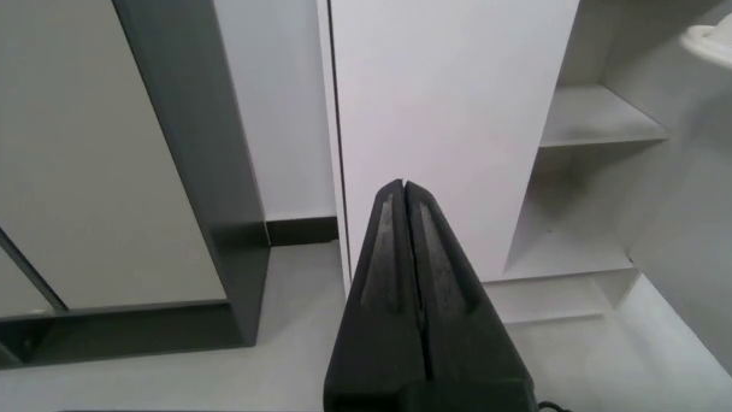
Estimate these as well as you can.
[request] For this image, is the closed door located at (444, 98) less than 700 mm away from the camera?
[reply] Yes.
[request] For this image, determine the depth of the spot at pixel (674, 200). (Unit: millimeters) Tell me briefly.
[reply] The distance from the camera to the spot at pixel (674, 200) is 550 mm.
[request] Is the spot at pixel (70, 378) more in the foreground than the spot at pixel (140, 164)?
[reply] No.
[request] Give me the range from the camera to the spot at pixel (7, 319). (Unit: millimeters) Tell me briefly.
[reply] The distance between the lens and the spot at pixel (7, 319) is 589 mm.
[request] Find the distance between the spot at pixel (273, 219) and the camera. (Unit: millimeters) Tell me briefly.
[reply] The range from the camera to the spot at pixel (273, 219) is 858 mm.
